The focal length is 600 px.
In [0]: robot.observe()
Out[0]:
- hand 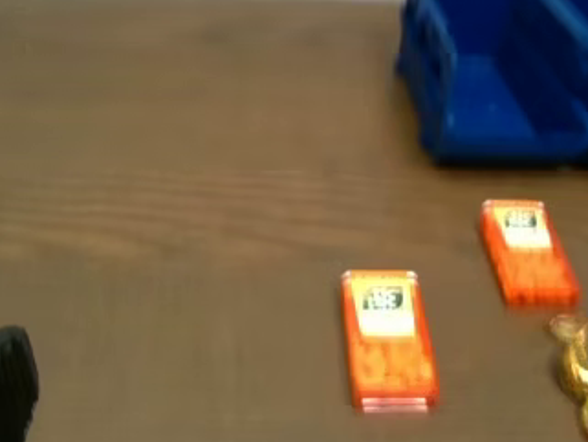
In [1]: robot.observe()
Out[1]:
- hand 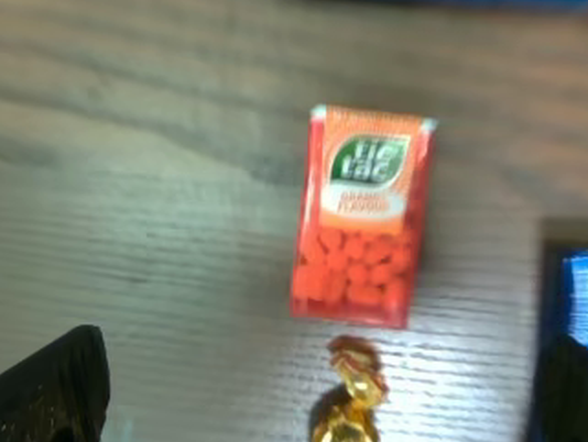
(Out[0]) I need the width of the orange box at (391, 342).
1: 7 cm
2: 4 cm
2

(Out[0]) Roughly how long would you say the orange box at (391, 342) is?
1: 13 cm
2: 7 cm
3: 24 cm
2

